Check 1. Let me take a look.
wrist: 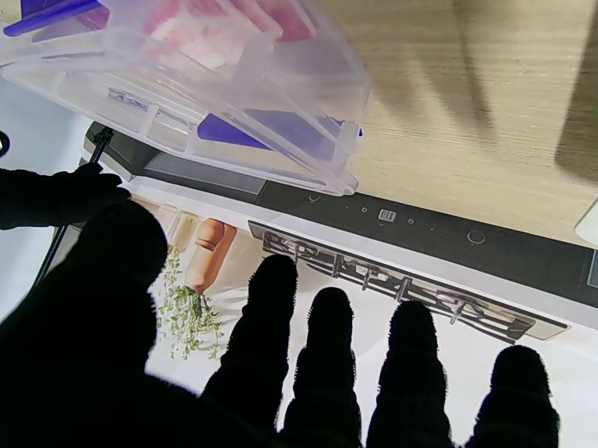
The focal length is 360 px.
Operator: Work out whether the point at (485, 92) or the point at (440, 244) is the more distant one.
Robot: the point at (440, 244)
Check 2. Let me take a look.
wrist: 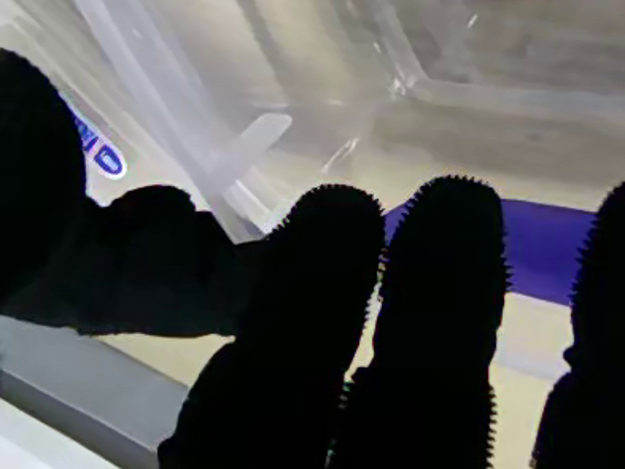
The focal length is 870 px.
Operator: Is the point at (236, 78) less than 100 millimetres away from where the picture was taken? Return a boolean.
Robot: false
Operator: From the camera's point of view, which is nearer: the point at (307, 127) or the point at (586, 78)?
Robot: the point at (586, 78)
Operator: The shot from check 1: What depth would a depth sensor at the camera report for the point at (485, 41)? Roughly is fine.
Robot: approx. 156 millimetres
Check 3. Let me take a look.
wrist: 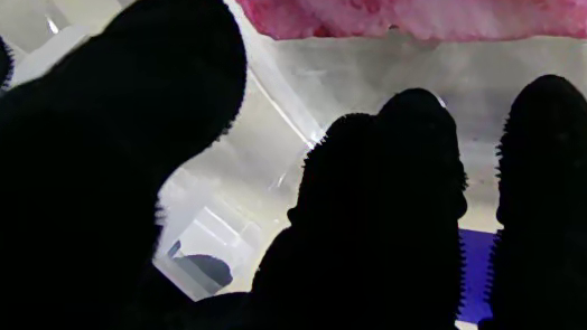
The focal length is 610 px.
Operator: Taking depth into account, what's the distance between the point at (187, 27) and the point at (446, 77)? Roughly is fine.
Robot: approx. 104 millimetres
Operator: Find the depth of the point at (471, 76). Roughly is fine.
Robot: approx. 162 millimetres
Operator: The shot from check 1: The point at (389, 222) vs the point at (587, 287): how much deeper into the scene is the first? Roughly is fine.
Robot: approx. 128 millimetres
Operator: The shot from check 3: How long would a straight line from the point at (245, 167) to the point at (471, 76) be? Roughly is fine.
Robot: approx. 123 millimetres
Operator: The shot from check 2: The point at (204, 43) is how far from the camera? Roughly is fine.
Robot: approx. 267 millimetres
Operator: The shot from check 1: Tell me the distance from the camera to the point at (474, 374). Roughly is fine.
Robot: approx. 461 millimetres
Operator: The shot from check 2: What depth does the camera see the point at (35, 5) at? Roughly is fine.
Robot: approx. 306 millimetres
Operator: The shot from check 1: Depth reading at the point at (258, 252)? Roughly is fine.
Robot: approx. 691 millimetres
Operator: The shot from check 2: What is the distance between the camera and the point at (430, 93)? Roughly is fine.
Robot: approx. 237 millimetres
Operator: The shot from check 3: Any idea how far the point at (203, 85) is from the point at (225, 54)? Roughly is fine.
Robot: approx. 7 millimetres
